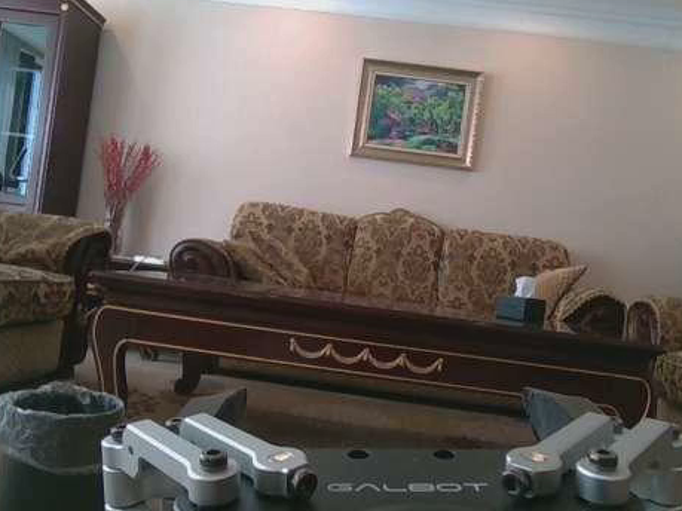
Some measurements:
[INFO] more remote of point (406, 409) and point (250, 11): Point (250, 11).
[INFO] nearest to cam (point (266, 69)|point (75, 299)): Point (75, 299).
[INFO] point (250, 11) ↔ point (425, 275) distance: 2.13 metres.
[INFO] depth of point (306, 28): 3.88 metres.
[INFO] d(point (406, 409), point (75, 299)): 1.53 metres.
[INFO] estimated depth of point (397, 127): 3.81 metres.
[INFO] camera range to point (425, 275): 3.45 metres.
